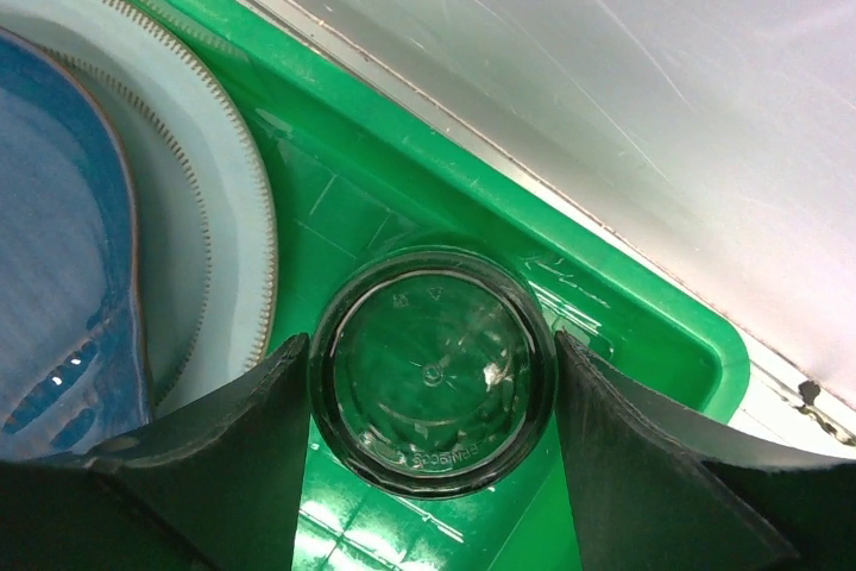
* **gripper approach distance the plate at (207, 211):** 0.06m
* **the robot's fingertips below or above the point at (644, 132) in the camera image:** Below
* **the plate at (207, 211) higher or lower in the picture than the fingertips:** Higher
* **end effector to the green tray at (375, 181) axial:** 0.09m
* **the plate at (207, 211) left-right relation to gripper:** Left
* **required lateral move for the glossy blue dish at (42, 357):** Left
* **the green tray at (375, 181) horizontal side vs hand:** Left
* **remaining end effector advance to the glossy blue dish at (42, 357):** 0.01m
